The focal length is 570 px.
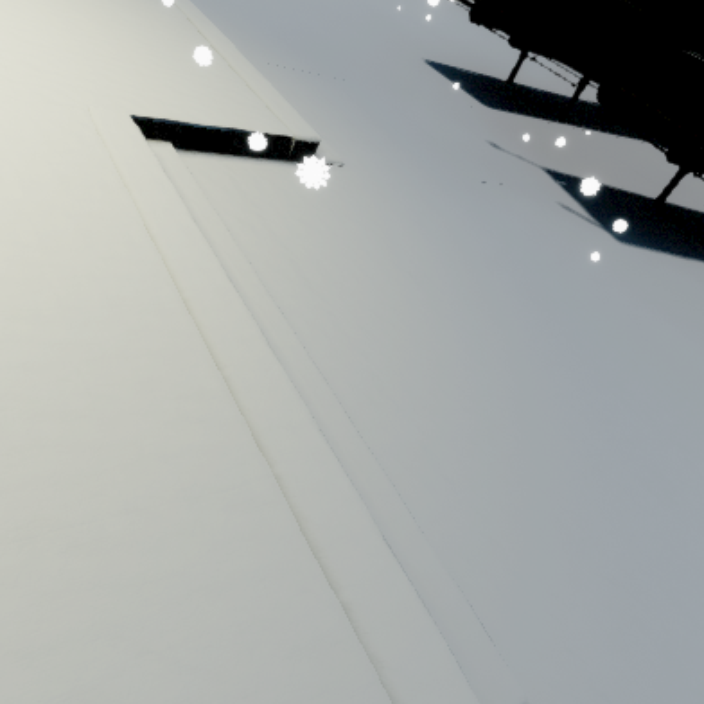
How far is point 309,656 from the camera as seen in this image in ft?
6.94

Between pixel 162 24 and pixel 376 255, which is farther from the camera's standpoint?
pixel 162 24

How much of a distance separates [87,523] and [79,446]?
14.9 inches

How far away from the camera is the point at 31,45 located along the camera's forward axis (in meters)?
5.17

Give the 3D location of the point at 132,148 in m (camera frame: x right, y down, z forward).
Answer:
(-1.70, -1.56, 4.35)

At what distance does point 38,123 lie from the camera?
419 cm

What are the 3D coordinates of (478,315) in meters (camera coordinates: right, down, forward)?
(1.09, -0.32, 5.07)

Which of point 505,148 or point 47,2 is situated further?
point 505,148

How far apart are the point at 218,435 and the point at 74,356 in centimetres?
80

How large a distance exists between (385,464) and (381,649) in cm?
124

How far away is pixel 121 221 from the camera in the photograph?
365 cm

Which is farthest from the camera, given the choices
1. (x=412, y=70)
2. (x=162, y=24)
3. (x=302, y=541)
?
(x=412, y=70)

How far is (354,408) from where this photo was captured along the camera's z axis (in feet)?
11.8

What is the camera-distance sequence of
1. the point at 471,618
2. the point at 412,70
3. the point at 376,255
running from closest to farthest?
the point at 471,618 < the point at 376,255 < the point at 412,70

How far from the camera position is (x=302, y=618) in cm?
220

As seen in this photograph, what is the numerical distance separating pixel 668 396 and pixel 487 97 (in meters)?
8.81

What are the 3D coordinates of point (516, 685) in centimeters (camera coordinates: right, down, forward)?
(72, 147, 255)

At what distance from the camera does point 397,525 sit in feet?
9.63

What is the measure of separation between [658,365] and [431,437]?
124 inches

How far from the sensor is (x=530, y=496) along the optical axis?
3.60 metres

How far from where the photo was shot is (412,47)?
13.2 meters

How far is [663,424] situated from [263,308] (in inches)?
134

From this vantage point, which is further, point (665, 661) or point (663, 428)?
point (663, 428)
